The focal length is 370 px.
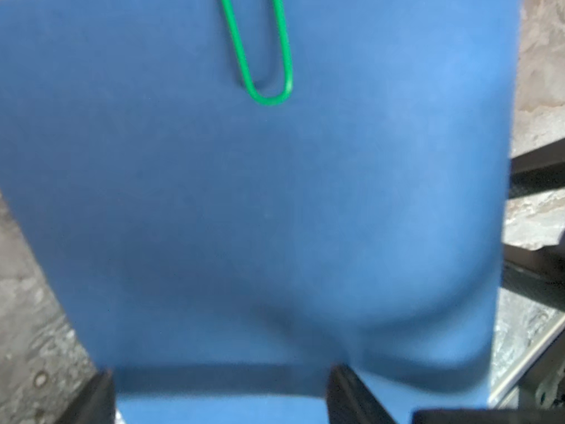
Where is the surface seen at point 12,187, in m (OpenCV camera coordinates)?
(-0.054, -0.004, 0.067)

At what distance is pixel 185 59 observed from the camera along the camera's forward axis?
0.072 meters

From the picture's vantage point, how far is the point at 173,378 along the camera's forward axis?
0.327ft

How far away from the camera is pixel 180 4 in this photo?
6.9 cm

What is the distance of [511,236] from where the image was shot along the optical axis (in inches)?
8.40

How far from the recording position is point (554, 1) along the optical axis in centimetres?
17.2

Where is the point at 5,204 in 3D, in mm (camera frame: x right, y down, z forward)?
(-55, -1, 67)

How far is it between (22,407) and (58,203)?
0.046 m

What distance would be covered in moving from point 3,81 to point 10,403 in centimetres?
6.6

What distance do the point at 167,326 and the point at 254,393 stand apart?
0.034 meters

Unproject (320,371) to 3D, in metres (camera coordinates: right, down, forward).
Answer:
(0.010, 0.043, 0.117)

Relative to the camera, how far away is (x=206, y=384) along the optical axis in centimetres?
10.4

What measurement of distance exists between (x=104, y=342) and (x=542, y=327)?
0.285 meters

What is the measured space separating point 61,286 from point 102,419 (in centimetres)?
2.9

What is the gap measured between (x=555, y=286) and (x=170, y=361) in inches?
5.38

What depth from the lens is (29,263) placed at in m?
0.073

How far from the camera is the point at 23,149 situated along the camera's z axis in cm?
6.6

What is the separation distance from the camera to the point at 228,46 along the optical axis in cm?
7.4
